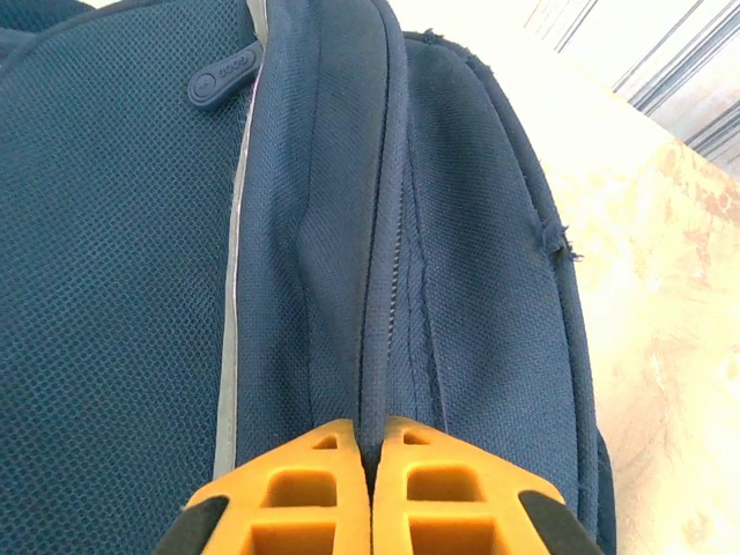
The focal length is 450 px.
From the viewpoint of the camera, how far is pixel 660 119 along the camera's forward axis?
0.477 meters

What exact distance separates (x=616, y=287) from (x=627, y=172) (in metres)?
0.117

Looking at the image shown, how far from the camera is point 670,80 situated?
1.468 ft

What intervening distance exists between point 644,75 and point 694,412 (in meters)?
0.348

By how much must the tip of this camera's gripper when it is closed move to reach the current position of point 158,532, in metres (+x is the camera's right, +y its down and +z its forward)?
(-0.058, 0.037, 0.029)

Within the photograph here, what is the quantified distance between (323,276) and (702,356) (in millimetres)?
313

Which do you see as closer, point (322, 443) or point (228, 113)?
point (322, 443)

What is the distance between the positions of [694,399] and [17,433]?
13.89 inches

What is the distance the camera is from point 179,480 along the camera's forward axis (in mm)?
126

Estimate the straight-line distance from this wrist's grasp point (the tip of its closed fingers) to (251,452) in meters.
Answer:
0.040

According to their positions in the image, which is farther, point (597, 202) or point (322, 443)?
point (597, 202)

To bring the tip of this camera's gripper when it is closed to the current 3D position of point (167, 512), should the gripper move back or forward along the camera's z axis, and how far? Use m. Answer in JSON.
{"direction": "forward", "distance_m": 0.030}

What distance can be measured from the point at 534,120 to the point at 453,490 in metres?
0.359

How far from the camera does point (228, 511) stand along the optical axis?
0.198 feet

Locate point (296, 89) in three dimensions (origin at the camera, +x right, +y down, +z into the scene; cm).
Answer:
(-2.1, -5.7, 13.8)

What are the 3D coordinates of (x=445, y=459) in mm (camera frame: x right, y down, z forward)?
(13, 30, 72)

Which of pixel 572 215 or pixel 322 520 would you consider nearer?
pixel 322 520

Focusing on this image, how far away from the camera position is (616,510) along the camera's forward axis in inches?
9.58

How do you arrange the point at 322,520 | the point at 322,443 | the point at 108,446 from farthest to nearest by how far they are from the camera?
1. the point at 108,446
2. the point at 322,443
3. the point at 322,520

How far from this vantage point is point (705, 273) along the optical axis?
344mm

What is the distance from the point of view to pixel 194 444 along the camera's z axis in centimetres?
12.9

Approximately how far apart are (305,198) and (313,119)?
0.97 inches

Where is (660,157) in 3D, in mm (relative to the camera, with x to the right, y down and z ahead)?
(261, -103, 394)

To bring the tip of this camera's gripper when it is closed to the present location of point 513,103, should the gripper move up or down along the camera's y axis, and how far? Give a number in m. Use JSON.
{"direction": "up", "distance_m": 0.176}

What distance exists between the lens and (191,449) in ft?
0.421

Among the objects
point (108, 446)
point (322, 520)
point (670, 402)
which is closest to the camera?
point (322, 520)

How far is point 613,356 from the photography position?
0.287 meters
